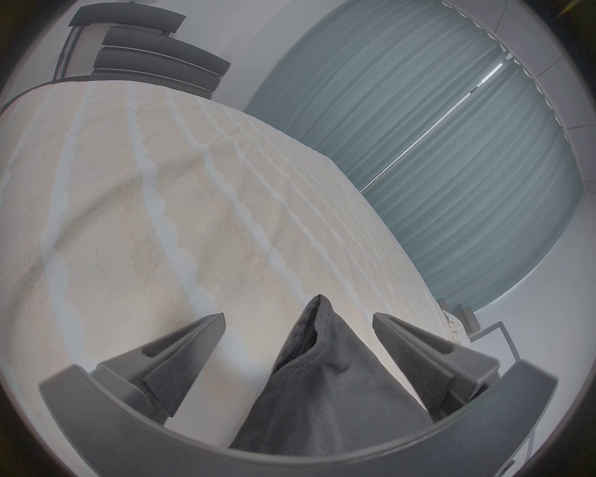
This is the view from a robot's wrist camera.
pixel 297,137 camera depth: 141.1 cm
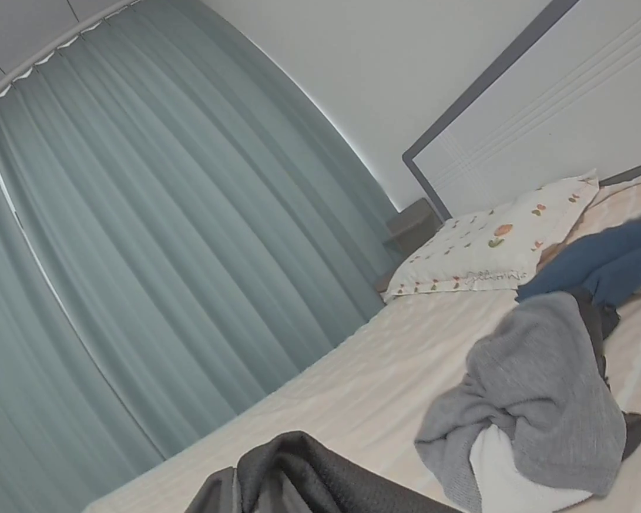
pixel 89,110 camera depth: 135.3 cm
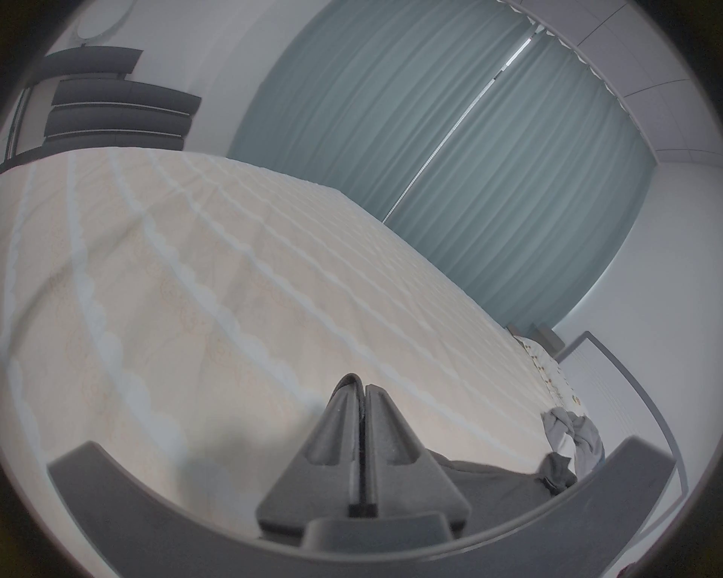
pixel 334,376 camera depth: 14.7 cm
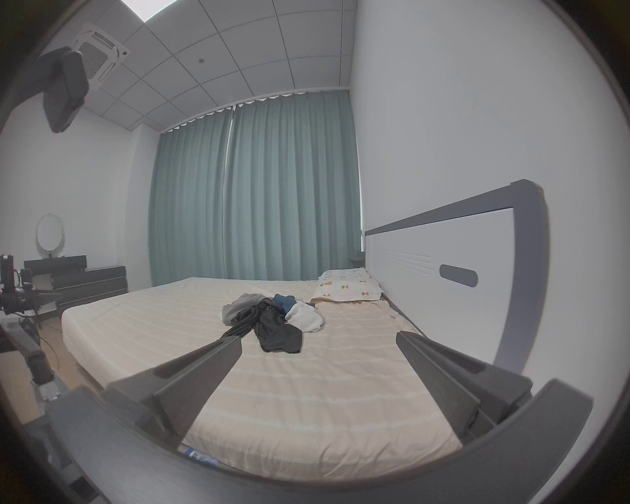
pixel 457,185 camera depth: 33.9 cm
